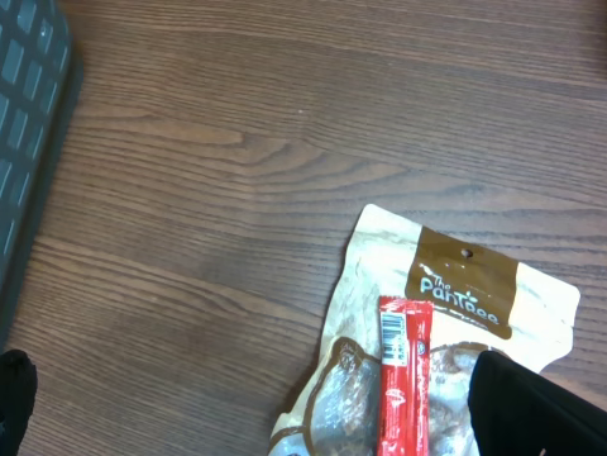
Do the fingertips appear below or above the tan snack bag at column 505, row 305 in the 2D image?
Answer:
Below.
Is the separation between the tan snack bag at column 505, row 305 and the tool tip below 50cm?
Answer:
Yes.
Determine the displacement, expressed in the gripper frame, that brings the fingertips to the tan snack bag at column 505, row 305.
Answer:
Right 17.1cm / down 9.3cm / forward 15.1cm.
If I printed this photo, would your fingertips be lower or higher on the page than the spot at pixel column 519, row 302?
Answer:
Lower.
